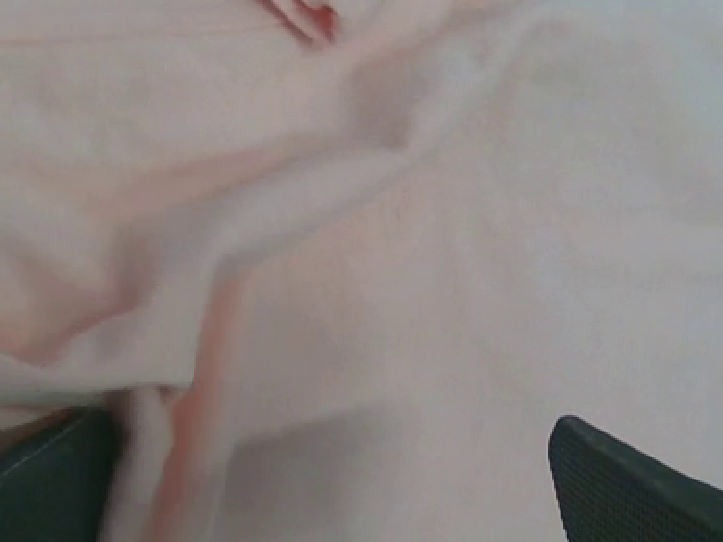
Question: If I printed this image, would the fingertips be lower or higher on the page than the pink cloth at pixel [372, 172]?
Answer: Lower.

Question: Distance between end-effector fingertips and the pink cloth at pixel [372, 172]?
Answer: About 0.072 m.

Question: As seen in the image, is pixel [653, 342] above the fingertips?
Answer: Yes.

